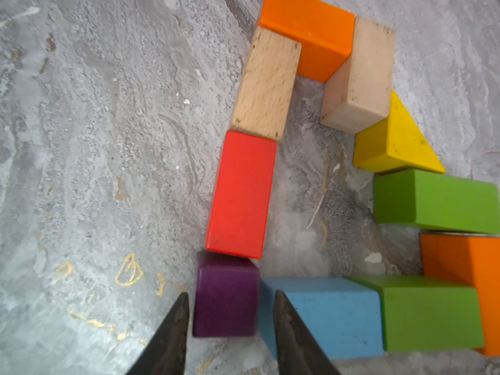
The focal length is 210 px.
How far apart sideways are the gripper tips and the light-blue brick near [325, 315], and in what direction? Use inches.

It's 1.8 inches right.

